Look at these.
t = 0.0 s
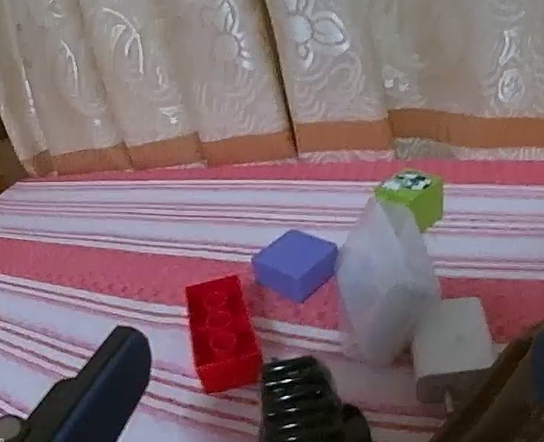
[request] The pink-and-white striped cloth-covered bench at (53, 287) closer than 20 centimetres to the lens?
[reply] no
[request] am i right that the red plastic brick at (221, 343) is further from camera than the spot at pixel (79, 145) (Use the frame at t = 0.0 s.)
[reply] no
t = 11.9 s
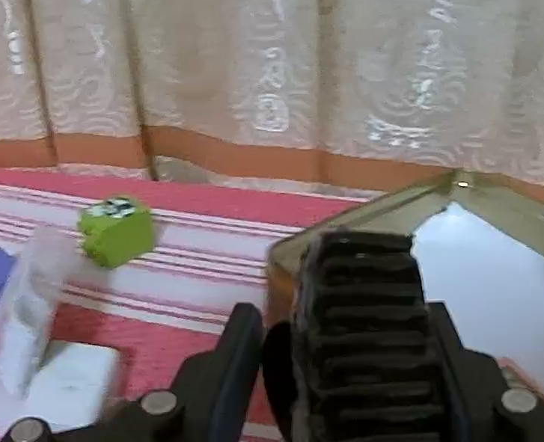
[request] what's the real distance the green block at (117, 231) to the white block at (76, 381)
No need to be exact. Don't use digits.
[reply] twelve centimetres
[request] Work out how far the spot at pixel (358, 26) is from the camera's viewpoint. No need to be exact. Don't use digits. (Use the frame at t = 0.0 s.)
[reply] thirty-five centimetres
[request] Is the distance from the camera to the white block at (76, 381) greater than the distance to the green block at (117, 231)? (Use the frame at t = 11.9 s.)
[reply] no
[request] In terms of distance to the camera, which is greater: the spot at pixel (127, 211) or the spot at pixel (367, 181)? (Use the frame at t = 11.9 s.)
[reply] the spot at pixel (367, 181)
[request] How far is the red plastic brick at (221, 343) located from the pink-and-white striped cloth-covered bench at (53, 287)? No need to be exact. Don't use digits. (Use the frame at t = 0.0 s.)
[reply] eighteen centimetres
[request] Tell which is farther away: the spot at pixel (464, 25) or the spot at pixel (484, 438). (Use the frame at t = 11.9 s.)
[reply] the spot at pixel (464, 25)
